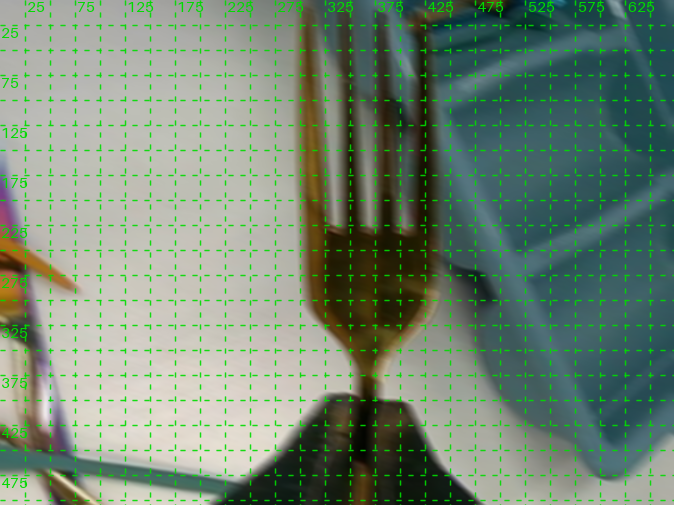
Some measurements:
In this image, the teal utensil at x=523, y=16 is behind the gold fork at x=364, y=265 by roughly 474 millimeters.
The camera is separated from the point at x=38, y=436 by 375 millimeters.
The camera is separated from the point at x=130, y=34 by 465 millimeters.
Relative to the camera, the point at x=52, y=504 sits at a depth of 373 millimeters.
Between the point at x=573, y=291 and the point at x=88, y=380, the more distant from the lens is the point at x=573, y=291.
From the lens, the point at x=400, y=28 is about 448 millimeters away.
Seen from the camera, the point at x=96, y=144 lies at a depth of 436 millimeters.
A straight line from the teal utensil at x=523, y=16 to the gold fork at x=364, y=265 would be 528 millimeters long.
